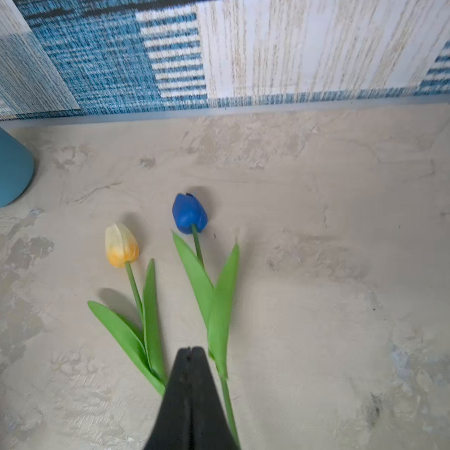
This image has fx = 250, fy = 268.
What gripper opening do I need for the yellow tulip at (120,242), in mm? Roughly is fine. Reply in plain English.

A gripper closing on the yellow tulip at (120,242) needs an opening of about 31 mm.

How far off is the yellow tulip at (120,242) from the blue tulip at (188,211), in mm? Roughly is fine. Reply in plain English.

The actual distance between the blue tulip at (188,211) and the yellow tulip at (120,242) is close to 74 mm.

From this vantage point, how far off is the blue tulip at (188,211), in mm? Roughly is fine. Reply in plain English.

The blue tulip at (188,211) has a depth from the camera of 257 mm.

